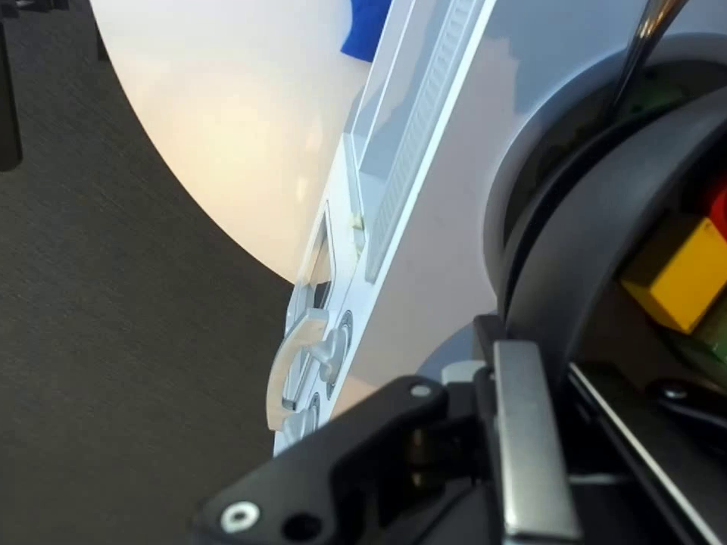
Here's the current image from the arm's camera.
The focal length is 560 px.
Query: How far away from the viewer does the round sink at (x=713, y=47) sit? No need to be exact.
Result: It's about 23 cm away.
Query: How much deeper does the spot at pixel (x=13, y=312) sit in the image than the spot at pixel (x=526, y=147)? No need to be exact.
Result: Roughly 141 cm farther from the camera.
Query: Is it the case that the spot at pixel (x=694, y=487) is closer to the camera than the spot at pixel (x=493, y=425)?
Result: yes
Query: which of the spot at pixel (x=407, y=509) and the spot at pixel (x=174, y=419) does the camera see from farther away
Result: The spot at pixel (x=174, y=419), I'd say.
